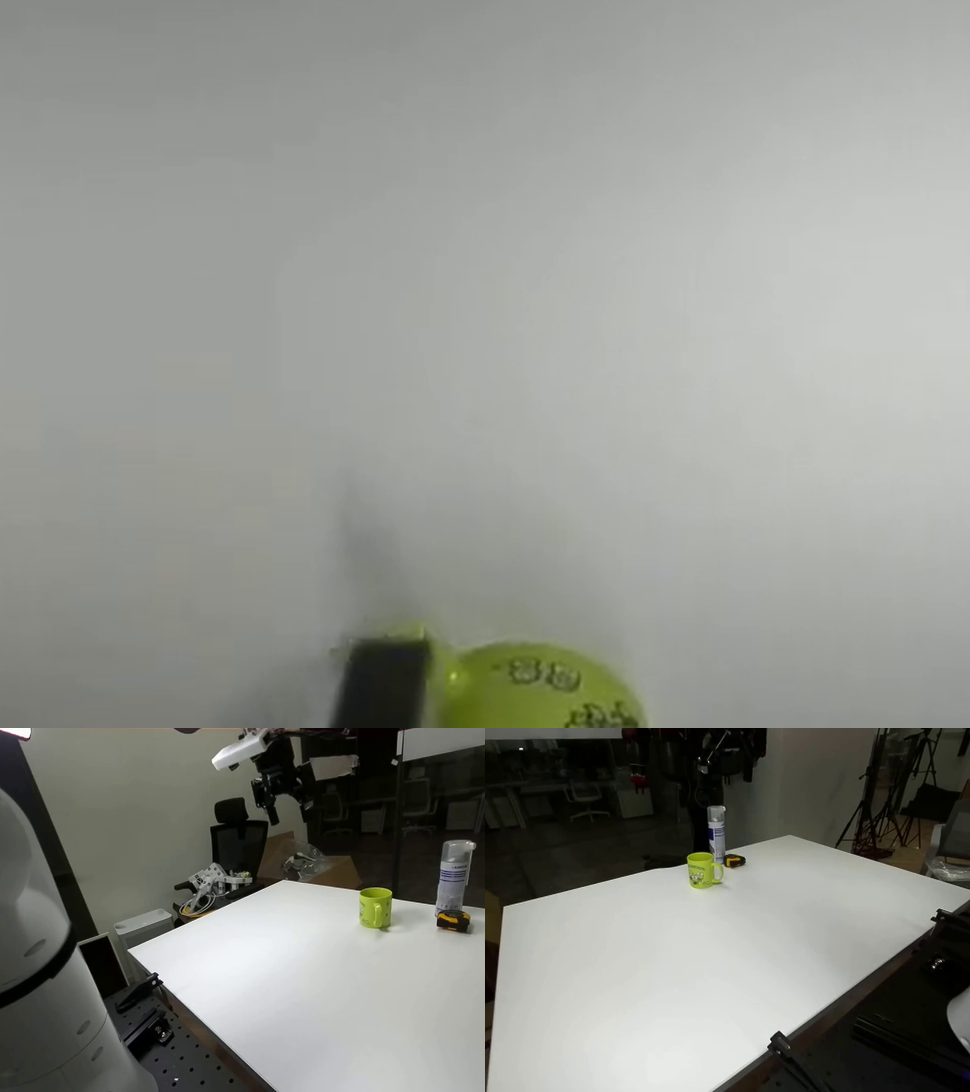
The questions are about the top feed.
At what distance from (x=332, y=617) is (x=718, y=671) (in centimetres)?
12.7

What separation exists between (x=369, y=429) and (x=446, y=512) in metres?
0.04

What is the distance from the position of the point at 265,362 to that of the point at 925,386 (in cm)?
19.6

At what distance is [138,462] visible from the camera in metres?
0.55

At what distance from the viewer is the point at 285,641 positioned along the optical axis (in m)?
0.57

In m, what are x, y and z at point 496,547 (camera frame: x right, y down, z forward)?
(0.004, 0.058, 0.554)

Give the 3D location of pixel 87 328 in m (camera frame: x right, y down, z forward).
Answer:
(-0.116, -0.010, 0.527)

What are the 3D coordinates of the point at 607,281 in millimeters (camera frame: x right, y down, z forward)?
(36, -24, 511)

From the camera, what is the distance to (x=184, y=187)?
1.658 ft

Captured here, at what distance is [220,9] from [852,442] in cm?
22.2

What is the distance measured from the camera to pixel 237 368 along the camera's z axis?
0.53 metres

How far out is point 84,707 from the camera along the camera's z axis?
590 mm

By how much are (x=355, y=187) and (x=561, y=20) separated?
0.245ft

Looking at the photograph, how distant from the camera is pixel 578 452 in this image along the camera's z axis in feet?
1.76

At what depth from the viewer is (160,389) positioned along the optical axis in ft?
1.75

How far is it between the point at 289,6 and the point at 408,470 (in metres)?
0.14

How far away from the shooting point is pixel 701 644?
0.57 meters

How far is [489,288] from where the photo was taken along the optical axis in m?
0.51
